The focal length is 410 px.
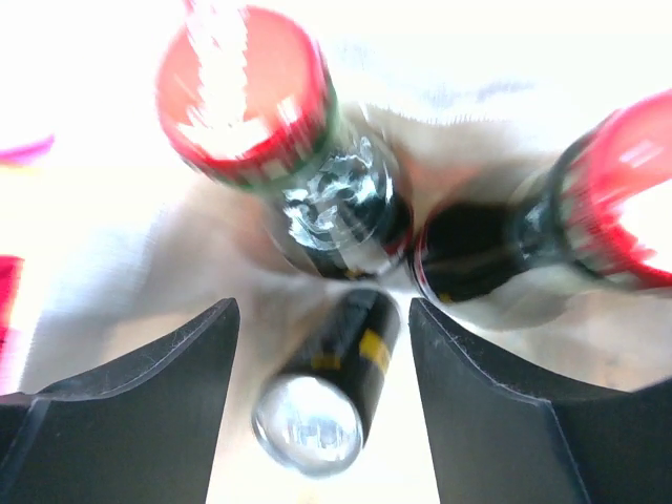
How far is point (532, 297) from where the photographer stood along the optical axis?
0.364ft

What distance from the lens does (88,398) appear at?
0.209 ft

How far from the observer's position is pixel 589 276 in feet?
0.218

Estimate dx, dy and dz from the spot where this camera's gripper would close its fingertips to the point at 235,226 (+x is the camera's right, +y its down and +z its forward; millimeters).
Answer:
(-36, -31, 19)

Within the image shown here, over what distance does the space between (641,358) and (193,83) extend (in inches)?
5.45

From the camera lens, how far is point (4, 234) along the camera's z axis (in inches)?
15.39

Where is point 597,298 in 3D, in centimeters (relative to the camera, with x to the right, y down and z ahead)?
(9.5, 1.6, 14.9)

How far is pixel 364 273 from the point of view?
16.4cm

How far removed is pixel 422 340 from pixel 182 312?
8.9cm

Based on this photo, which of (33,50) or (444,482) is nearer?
(444,482)

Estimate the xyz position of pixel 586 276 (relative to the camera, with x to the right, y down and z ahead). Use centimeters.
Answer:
(4.1, 0.4, 6.7)

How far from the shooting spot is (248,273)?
0.200m

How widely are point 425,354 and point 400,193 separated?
0.180 ft

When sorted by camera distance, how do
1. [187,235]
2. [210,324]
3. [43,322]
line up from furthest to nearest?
[187,235] → [210,324] → [43,322]

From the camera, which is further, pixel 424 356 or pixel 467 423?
pixel 424 356

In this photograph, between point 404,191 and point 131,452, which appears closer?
point 131,452

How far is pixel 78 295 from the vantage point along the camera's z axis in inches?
4.07

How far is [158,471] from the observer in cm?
8.3

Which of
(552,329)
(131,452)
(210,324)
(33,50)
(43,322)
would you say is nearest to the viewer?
(131,452)

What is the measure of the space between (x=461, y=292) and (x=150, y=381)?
99mm

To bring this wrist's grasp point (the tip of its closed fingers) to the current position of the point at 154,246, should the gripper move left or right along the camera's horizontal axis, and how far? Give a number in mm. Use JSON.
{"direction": "left", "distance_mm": 50}

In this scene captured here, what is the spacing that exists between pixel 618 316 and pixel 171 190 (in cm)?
14.8

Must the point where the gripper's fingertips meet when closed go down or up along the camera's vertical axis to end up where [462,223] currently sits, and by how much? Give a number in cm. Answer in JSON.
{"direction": "up", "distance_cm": 2.9}

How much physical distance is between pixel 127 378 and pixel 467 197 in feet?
0.343

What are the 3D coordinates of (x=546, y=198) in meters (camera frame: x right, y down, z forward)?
(0.035, -0.009, 0.070)

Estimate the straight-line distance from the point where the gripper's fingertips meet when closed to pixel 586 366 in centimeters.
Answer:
10.7

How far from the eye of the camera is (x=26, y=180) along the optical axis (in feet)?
1.284
